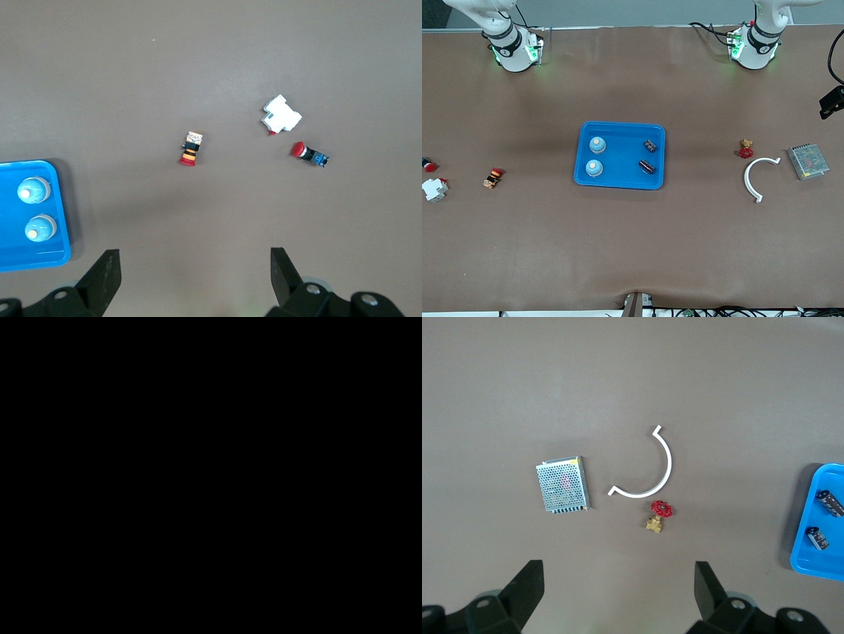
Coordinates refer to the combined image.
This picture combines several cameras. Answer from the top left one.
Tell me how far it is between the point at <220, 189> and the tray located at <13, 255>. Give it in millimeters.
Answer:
549
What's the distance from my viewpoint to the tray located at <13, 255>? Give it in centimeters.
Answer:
63.9
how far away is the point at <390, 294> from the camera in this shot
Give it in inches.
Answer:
27.2
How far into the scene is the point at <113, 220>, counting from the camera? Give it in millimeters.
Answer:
636
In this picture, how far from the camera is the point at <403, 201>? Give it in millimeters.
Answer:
647
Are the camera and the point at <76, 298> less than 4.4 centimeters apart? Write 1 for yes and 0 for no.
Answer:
0
